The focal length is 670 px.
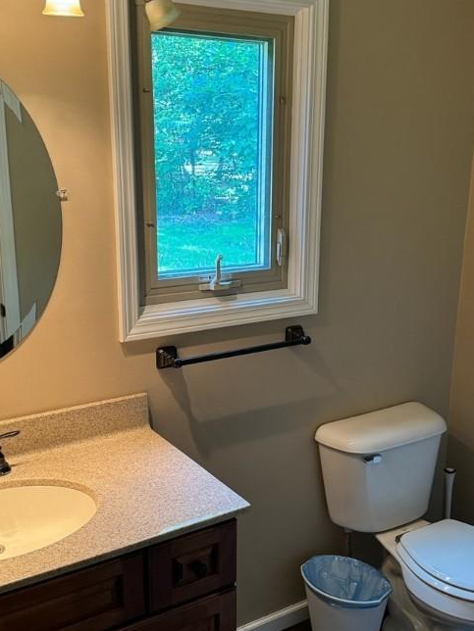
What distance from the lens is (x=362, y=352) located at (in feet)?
7.58

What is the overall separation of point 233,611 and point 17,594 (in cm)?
53

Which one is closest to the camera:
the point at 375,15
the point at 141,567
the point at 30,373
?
the point at 141,567

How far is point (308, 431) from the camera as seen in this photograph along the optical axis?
89.0 inches

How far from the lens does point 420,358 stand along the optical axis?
8.09 feet

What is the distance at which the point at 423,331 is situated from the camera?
2444 millimetres

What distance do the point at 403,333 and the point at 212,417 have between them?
791mm

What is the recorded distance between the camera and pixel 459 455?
8.62 feet

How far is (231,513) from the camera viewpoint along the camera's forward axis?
1.48 metres

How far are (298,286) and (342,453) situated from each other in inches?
22.5

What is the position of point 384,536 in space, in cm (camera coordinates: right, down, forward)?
(50, 75, 228)

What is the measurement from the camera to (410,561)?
81.6 inches

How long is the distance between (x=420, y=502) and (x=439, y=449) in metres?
0.26

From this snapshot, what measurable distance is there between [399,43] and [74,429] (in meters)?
1.52

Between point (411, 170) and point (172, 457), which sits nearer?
point (172, 457)

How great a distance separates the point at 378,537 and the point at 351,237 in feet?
3.35

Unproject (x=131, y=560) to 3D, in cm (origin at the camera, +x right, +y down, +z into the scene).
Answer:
(-22, 51, 139)

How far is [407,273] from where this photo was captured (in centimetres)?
233

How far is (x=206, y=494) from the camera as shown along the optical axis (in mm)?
1537

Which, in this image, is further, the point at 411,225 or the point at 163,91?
the point at 411,225

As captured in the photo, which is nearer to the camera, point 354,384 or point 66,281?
point 66,281

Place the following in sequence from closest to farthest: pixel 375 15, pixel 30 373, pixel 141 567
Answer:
pixel 141 567 → pixel 30 373 → pixel 375 15

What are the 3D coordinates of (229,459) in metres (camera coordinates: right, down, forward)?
(-0.02, 0.45, 2.11)
